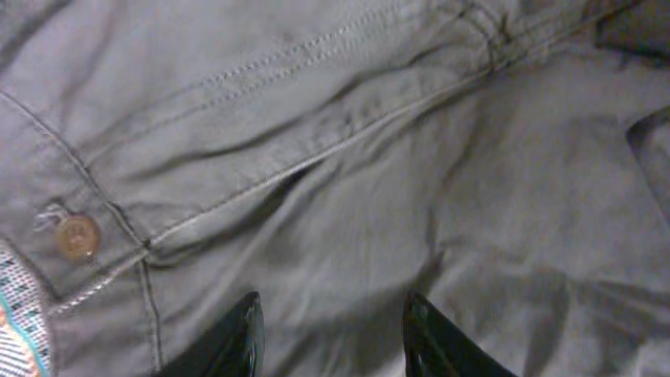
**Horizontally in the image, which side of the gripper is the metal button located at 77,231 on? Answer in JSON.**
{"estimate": "left"}

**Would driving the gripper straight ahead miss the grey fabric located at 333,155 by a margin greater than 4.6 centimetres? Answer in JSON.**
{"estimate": false}

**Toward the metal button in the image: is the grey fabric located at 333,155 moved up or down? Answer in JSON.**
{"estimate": "down"}

